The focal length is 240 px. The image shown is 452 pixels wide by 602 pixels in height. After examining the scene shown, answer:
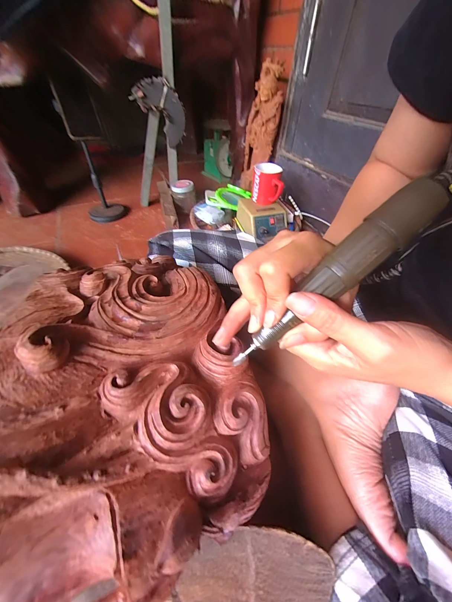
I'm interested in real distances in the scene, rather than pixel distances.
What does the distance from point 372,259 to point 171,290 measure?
0.597 feet

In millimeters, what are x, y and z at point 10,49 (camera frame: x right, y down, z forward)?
(-446, -522, 495)

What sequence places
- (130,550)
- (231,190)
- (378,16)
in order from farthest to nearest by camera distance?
(231,190)
(378,16)
(130,550)

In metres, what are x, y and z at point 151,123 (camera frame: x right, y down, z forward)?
(-0.203, -0.483, 0.649)

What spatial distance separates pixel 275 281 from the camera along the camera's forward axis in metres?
0.150

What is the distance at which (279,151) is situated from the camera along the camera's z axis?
0.818m

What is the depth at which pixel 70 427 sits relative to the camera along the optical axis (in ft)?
0.499

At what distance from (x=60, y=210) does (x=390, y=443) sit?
3.146 feet

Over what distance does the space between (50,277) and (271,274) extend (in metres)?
0.220

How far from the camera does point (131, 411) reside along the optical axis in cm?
16.5

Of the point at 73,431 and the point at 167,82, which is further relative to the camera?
the point at 167,82

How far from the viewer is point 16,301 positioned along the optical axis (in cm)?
22.7

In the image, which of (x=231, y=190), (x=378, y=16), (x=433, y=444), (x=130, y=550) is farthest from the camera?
(x=231, y=190)

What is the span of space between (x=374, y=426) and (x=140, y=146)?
147.6 centimetres

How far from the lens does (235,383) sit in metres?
0.195

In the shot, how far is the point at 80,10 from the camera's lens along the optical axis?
18.47 inches

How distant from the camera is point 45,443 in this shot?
141mm

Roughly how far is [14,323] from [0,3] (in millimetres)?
591

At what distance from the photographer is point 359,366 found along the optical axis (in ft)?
0.508

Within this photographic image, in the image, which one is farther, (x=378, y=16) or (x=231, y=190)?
(x=231, y=190)

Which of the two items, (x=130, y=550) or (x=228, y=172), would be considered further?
(x=228, y=172)

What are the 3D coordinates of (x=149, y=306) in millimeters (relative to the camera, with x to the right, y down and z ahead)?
(-67, 4, 209)

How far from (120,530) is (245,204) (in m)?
0.721
